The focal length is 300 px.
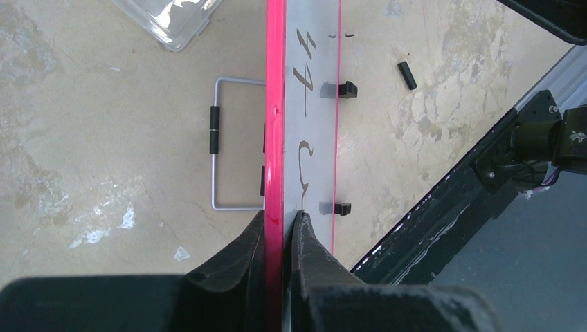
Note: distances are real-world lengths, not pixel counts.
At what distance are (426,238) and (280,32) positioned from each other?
43.0 centimetres

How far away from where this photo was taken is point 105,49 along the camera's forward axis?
29.9cm

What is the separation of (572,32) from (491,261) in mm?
484

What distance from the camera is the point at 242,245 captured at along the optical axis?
9.8 centimetres

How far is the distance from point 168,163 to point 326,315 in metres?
0.33

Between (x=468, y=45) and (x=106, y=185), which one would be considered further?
(x=468, y=45)

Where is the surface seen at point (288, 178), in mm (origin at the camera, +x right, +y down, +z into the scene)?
(-4, 4, 113)

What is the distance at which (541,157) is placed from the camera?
1.443 feet

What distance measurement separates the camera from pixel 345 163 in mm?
399

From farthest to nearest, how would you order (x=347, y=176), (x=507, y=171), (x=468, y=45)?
(x=507, y=171)
(x=468, y=45)
(x=347, y=176)

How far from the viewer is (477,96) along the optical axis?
463mm

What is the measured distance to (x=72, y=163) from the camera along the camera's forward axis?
300 millimetres

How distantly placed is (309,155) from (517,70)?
502 millimetres

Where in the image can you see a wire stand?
(214,141)

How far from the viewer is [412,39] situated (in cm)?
41.5

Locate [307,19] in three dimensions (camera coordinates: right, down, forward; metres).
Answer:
(0.005, -0.074, 0.146)

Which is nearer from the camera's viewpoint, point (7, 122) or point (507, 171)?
point (7, 122)

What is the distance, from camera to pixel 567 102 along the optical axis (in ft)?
1.73
